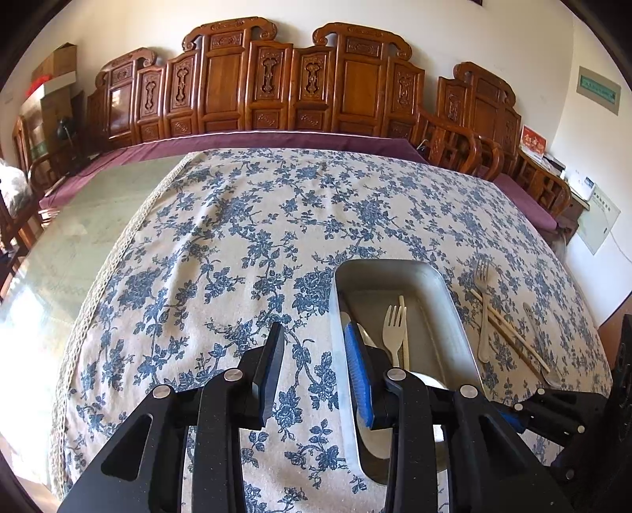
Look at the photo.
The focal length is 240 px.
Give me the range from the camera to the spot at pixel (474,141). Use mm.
639 mm

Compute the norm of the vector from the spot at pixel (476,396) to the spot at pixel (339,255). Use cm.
27.3 cm

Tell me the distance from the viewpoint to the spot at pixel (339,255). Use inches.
12.8 in

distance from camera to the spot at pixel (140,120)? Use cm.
93.9 cm

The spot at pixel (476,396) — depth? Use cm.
6.1 cm

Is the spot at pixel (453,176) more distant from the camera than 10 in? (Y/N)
Y

